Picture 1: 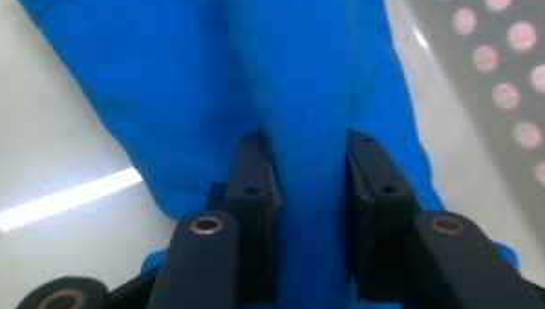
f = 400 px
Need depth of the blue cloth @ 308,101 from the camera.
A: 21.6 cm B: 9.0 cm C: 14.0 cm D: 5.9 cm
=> B
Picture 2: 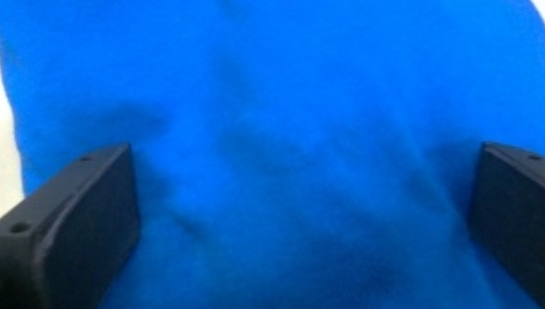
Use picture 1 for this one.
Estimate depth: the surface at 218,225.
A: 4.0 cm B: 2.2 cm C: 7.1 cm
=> C
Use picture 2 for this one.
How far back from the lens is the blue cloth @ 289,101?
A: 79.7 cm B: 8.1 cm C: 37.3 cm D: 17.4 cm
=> B
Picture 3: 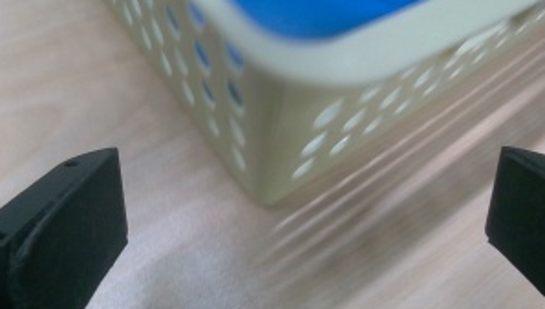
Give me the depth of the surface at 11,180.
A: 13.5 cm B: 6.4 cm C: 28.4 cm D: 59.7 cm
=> A
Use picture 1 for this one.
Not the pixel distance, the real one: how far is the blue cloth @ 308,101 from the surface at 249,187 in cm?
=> 2.5 cm
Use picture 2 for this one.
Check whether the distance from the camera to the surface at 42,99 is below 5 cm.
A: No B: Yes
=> A
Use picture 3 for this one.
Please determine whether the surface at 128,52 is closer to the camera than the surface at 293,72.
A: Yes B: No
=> B
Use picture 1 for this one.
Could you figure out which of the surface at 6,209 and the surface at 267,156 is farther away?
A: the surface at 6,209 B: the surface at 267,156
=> A
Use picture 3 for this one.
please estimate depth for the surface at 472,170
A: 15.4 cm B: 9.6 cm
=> A
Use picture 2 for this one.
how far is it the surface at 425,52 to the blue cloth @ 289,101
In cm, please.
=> 3.3 cm
